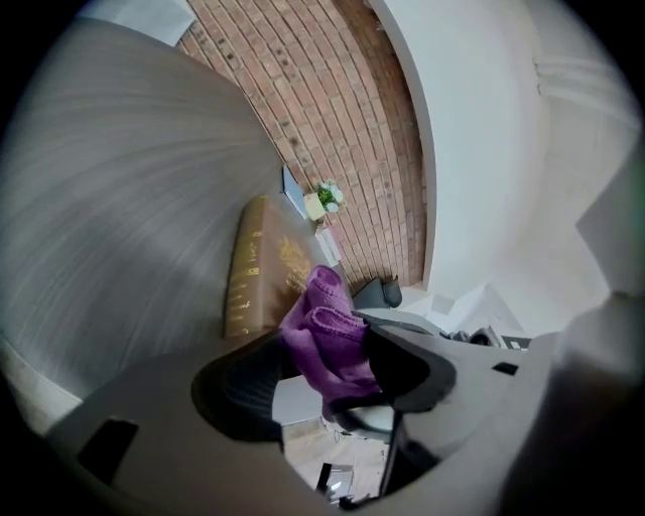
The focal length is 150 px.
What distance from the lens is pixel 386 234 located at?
986mm

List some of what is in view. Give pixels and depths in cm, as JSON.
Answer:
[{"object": "cloth", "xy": [329, 334], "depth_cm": 8.6}, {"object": "book", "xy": [265, 267], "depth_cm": 13.4}]

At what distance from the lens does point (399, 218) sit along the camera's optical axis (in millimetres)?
917

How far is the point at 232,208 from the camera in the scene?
0.184 m

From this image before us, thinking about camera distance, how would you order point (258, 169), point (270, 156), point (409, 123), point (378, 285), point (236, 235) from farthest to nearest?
point (378, 285) → point (409, 123) → point (270, 156) → point (258, 169) → point (236, 235)

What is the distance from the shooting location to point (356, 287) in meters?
1.324

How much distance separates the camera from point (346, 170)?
2.277 feet

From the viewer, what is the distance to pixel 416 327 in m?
0.120

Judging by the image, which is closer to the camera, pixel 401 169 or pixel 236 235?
pixel 236 235

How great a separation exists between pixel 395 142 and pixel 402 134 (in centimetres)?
5.8

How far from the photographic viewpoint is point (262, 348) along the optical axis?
0.216ft

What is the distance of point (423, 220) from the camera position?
948 mm

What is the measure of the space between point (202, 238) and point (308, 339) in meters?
0.133

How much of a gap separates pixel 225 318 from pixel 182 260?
2.42 inches

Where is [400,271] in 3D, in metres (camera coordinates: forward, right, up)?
(1.285, 0.686, -0.159)

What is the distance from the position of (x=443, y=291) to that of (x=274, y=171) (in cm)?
168.2

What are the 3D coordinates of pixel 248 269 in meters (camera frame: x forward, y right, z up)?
(0.129, -0.069, -0.014)

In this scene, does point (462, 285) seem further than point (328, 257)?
Yes
